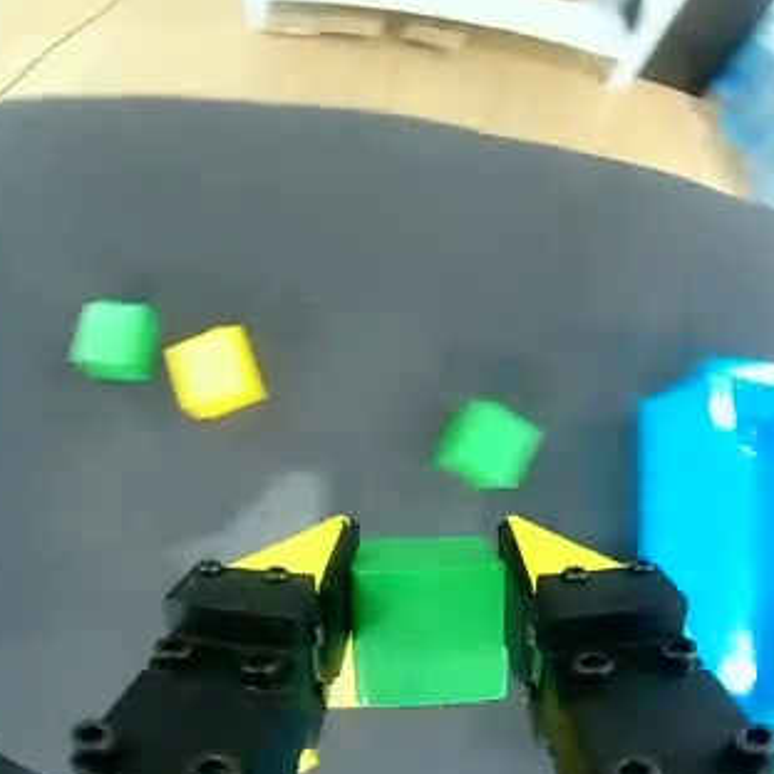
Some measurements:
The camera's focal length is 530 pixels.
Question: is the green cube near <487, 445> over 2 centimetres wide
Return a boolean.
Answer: True

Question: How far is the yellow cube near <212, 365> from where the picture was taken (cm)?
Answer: I'd say 21.3 centimetres.

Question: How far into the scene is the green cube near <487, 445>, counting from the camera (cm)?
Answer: That's 22.5 centimetres.

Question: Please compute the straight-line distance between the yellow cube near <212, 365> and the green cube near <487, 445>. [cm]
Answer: approx 12.5 centimetres

